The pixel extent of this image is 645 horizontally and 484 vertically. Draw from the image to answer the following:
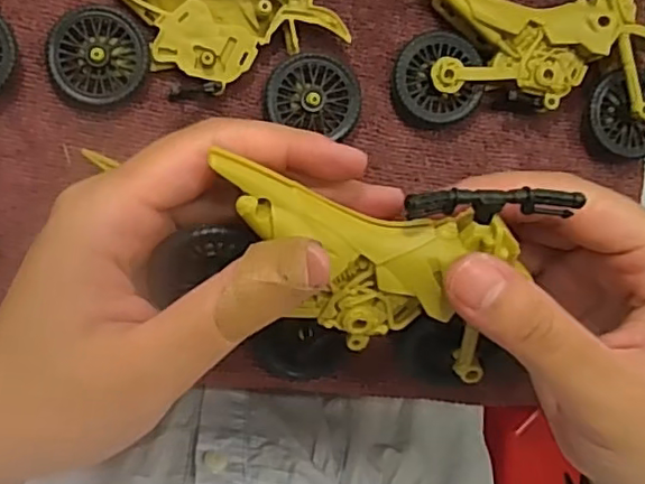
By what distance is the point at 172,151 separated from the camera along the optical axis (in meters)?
0.17

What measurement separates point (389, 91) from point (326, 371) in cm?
22.1

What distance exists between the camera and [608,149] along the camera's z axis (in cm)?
29.3

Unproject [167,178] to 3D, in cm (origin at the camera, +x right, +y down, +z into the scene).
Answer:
(-4.0, -1.6, 16.8)

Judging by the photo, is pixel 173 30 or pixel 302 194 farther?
pixel 173 30

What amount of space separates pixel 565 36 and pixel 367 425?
24.2 centimetres

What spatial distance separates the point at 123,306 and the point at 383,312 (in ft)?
0.24

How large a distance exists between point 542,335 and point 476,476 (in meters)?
0.30

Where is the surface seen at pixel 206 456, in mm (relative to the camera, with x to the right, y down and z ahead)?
(-58, 105, 334)

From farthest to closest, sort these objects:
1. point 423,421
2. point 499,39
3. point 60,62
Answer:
point 423,421 → point 499,39 → point 60,62

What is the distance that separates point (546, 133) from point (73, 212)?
0.21 metres

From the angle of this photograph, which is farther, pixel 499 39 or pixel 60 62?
pixel 499 39

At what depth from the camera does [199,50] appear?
25.2 cm

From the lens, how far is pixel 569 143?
0.966 feet

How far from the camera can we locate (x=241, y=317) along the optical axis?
0.534ft

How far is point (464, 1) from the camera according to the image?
26.2 centimetres

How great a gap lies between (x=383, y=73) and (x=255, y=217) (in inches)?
5.20

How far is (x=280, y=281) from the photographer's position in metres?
0.16

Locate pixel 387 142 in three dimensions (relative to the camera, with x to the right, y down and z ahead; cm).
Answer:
(2.6, -4.1, 27.7)

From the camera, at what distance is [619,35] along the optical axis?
273 millimetres

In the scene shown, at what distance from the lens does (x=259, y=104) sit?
26.1 centimetres

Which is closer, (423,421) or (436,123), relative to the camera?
(436,123)

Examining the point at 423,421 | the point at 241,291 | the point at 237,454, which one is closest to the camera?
the point at 241,291
